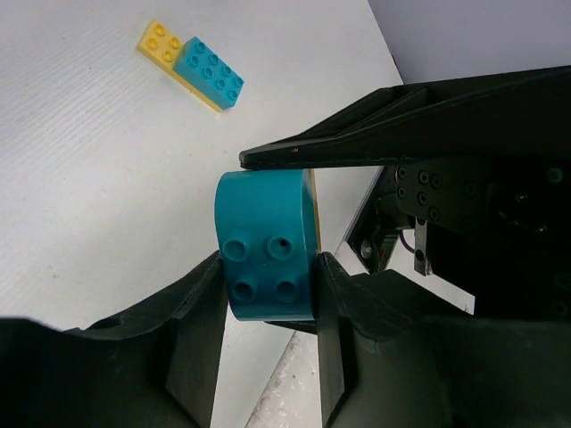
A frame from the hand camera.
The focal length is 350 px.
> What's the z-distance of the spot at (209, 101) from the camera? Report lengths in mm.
Roughly 349mm.
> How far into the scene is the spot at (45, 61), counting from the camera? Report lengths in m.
Maybe 0.258m.
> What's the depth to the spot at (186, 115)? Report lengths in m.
The spot at (186, 115) sits about 0.339m away.
